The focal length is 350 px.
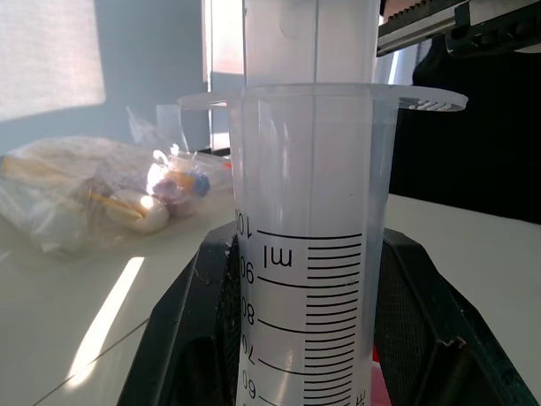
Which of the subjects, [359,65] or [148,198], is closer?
[359,65]

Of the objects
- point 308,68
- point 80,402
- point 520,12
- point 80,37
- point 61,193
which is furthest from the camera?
point 80,37

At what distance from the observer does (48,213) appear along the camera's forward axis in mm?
401

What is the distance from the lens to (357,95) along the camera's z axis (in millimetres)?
68

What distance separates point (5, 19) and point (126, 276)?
617 mm

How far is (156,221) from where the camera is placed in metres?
0.463

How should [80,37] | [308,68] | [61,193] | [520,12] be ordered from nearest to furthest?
[308,68]
[520,12]
[61,193]
[80,37]

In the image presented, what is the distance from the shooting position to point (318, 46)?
7.0 centimetres

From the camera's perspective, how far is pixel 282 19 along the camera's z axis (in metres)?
0.070

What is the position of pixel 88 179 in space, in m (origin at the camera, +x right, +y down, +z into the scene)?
(-0.239, -0.031, 0.459)

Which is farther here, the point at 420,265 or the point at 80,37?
the point at 80,37

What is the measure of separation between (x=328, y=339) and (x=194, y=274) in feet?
0.108

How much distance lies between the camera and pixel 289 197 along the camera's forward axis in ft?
0.237

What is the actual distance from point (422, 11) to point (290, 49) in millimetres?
71

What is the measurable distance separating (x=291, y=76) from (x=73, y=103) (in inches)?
35.12

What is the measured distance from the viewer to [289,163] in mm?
71

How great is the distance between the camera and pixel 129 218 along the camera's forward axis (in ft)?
1.472

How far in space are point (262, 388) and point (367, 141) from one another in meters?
0.064

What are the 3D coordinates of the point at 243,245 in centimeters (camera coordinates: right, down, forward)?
(-0.6, 1.0, 8.2)

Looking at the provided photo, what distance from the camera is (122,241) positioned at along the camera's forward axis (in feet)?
1.479

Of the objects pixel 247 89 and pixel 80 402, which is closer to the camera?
pixel 247 89

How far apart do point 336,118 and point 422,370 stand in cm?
4.9

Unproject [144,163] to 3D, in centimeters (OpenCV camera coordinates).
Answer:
(-18.2, -5.7, 50.5)
